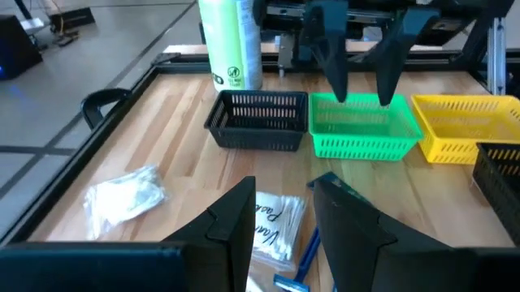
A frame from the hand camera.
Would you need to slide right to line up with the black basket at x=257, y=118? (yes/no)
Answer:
no
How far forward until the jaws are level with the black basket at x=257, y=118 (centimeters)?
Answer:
about 40 cm
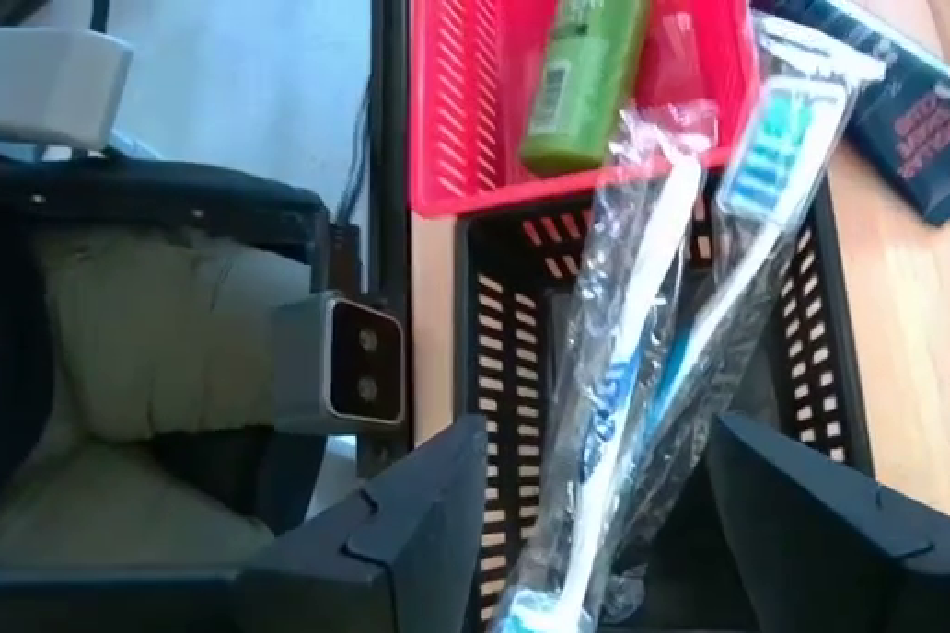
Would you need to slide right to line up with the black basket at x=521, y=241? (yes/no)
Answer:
no
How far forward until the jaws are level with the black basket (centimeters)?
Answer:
about 11 cm
